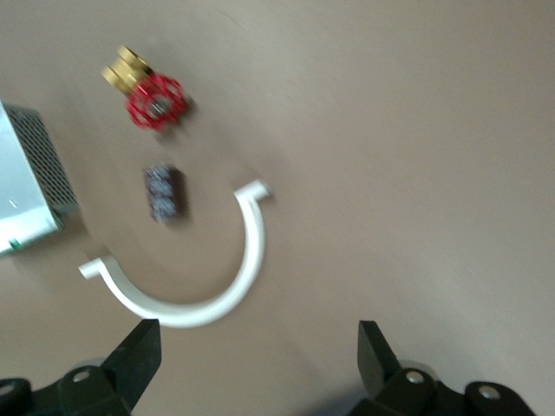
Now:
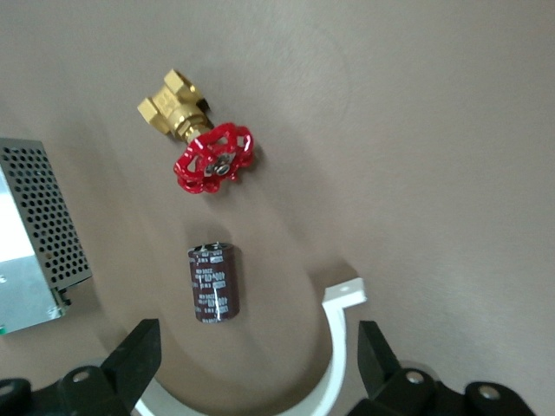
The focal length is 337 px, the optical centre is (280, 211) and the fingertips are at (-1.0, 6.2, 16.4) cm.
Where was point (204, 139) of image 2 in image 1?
[143, 86]
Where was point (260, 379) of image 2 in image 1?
[203, 270]
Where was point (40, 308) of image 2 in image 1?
[43, 224]
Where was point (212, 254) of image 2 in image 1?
[161, 171]
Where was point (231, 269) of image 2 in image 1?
[176, 185]
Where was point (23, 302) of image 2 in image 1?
[31, 220]
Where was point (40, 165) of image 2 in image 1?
[37, 125]
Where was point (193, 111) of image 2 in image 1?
[142, 74]
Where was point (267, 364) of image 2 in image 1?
[207, 258]
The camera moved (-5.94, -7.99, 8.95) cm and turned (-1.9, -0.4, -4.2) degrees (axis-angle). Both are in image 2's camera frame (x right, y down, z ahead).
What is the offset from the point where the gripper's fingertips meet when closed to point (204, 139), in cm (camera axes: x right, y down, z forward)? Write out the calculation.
Match in image 1: (143, 86)
Lens distortion: small
With the camera's turn undone = (143, 86) rotated by (1.9, 0.4, 4.2) degrees = (154, 64)
Disparity in y = 64 - 139 = -75 px
Pixels from centre = 64 - 211 = -147 px
Depth = (focal length * move down - pixels from centre * move ahead) / disparity = (337 * (-7.99) - (-147) * 8.95) / (-75) = (-2692.63 - (-1315.65)) / (-75) = -1376.98 / (-75) = 18.4 cm
Right of the camera = (x - centre x) * depth / focal length = (204 - 280) * 18.4 / 337 = -4.1 cm
Down from the camera = (y - centre y) * depth / focal length = (139 - 211) * 18.4 / 337 = -3.9 cm
Offset = (right, down, depth) - fingertips = (-4.1, -3.9, 18.4) - (-1.0, 6.2, 16.4) = (-3.1, -10.1, 2.0) cm
Between the fingers? no
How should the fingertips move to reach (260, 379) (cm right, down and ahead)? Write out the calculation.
Match in image 1: (203, 270)
Lens distortion: small
With the camera's turn undone = (203, 270) rotated by (1.9, 0.4, 4.2) degrees = (202, 253)
Disparity in y = 253 - 379 = -126 px
Pixels from centre = 253 - 211 = 42 px
Depth = (focal length * move down - pixels from centre * move ahead) / disparity = (337 * (-7.99) - 42 * 8.95) / (-126) = (-2692.63 - 375.9) / (-126) = -3068.53 / (-126) = 24.4 cm
Right of the camera = (x - centre x) * depth / focal length = (260 - 280) * 24.4 / 337 = -1.4 cm
Down from the camera = (y - centre y) * depth / focal length = (379 - 211) * 24.4 / 337 = 12.2 cm
Offset = (right, down, depth) - fingertips = (-1.4, 12.2, 24.4) - (-1.0, 6.2, 16.4) = (-0.4, 6.0, 8.0) cm
Between the fingers? no
